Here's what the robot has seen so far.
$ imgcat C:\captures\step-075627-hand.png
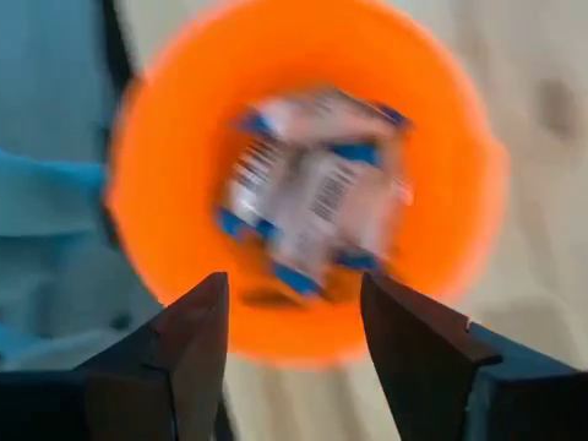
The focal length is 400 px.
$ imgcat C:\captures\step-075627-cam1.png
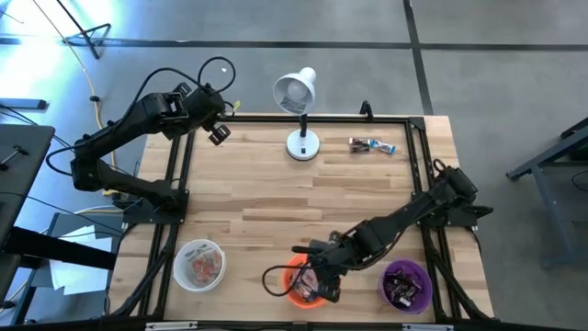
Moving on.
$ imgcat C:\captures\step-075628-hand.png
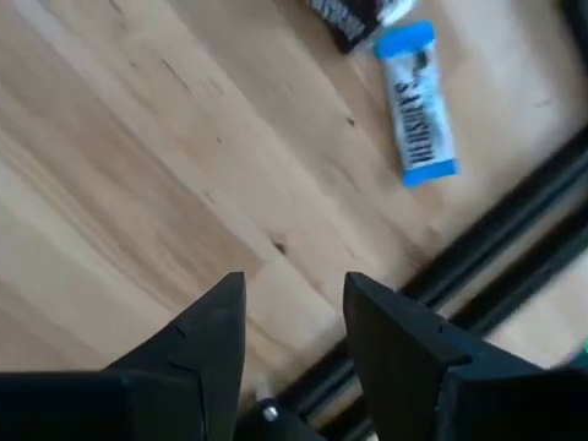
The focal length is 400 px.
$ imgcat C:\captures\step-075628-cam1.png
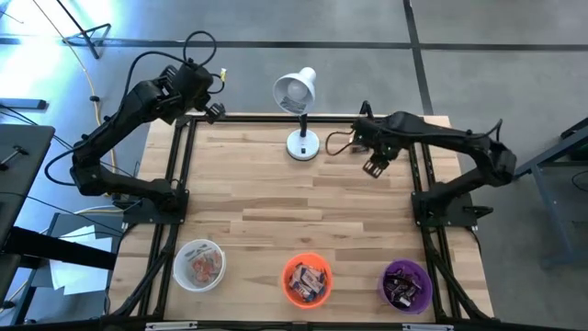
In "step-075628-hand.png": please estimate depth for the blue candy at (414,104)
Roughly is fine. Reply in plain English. Looks like 24 cm.
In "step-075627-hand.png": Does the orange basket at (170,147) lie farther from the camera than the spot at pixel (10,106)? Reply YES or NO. NO
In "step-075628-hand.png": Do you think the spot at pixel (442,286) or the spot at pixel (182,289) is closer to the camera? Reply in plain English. The nearer one is the spot at pixel (182,289).
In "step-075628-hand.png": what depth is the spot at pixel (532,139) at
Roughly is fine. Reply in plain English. It's roughly 29 cm from the lens.
